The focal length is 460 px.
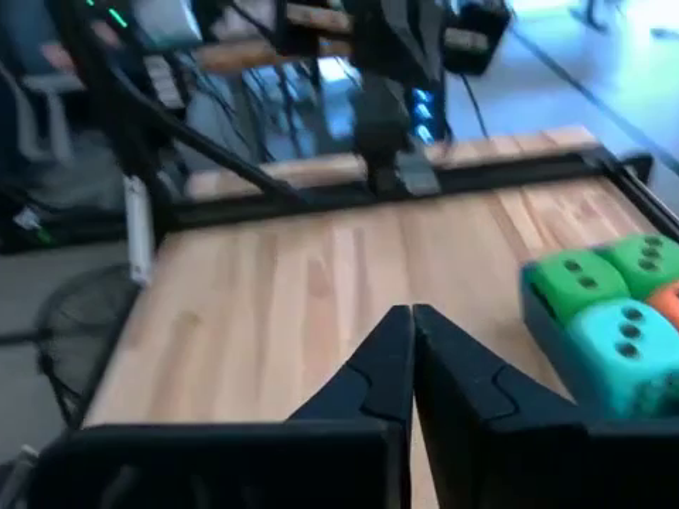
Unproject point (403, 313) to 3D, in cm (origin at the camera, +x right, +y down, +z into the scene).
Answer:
(1.4, 1.3, 10.0)

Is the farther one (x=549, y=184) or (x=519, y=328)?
(x=549, y=184)

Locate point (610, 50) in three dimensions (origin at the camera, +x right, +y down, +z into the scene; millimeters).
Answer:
(2186, -1651, 3506)

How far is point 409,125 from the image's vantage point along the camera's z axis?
0.66 meters

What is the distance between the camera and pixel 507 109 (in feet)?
9.52

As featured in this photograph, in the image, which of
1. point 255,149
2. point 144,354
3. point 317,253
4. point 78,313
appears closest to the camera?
point 144,354

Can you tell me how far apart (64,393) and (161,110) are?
1070mm

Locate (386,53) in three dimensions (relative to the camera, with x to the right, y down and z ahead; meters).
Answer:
(0.035, -0.146, 0.330)

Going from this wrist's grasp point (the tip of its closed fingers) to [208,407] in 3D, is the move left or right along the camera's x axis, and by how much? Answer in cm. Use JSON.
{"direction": "left", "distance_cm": 15.7}

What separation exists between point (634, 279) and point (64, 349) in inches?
51.99

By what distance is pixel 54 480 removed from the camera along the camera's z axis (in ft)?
0.12

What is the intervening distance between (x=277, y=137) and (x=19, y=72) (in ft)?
3.60

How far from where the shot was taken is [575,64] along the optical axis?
11.100ft

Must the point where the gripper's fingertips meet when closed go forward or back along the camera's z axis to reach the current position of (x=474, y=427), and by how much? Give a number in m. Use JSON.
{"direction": "back", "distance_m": 0.050}

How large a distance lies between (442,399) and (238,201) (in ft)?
2.46

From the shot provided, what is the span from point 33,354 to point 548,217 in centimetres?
194.1

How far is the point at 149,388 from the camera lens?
53.4 centimetres

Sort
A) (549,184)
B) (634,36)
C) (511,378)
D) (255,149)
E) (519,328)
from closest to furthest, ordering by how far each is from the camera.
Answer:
1. (511,378)
2. (519,328)
3. (549,184)
4. (255,149)
5. (634,36)

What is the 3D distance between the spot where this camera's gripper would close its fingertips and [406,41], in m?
0.26

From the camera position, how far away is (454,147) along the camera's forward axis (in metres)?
0.84

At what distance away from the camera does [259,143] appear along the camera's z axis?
79.71 inches

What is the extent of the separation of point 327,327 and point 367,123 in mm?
291

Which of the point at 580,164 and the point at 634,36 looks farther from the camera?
the point at 634,36

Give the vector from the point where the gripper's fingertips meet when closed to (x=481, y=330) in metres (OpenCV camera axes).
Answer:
(0.145, 0.070, 0.413)

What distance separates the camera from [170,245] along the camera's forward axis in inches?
29.52

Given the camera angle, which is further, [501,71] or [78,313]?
[501,71]

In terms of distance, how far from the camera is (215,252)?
2.355ft
